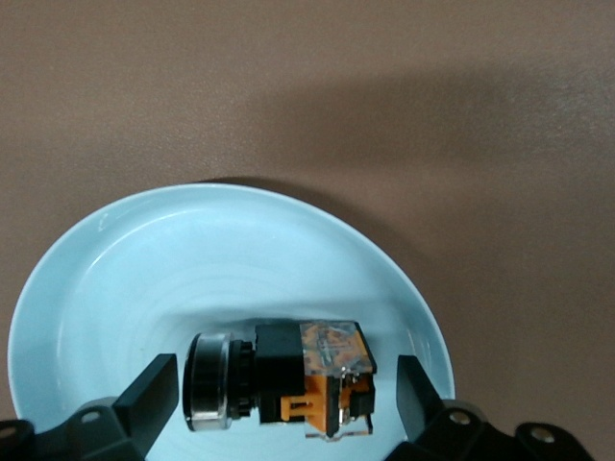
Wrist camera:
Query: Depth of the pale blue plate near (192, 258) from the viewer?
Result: 15.1 centimetres.
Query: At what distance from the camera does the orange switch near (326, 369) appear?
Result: 12.7 centimetres.
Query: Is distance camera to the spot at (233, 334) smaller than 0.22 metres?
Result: Yes.
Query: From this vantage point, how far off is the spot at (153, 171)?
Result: 15.1 centimetres.
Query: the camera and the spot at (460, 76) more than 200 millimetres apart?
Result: No.
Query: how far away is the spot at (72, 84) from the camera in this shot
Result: 14.5 centimetres.
